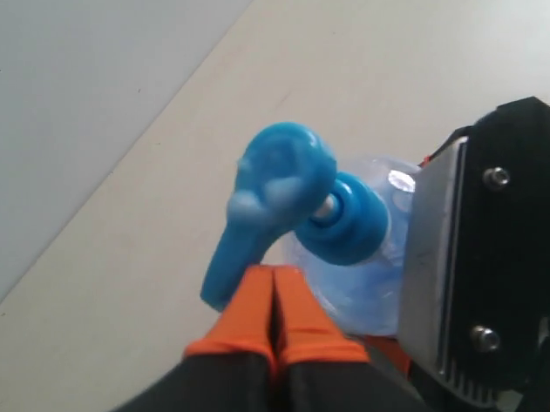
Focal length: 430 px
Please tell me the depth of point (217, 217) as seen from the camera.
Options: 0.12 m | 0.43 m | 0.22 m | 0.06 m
0.43 m
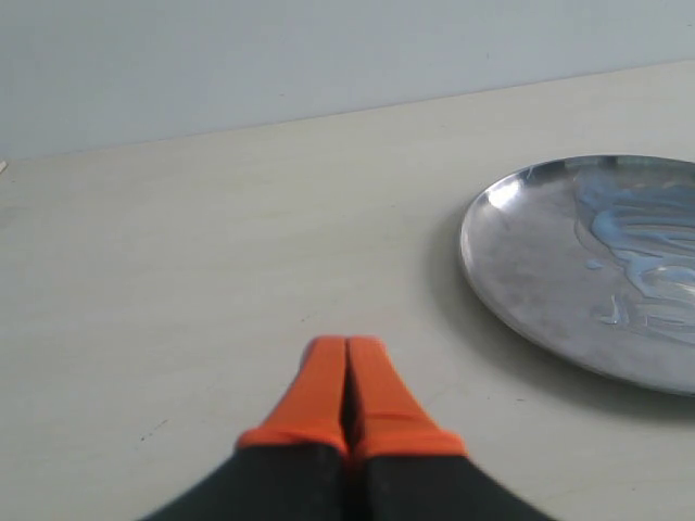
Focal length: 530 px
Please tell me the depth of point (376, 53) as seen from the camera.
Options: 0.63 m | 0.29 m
0.63 m
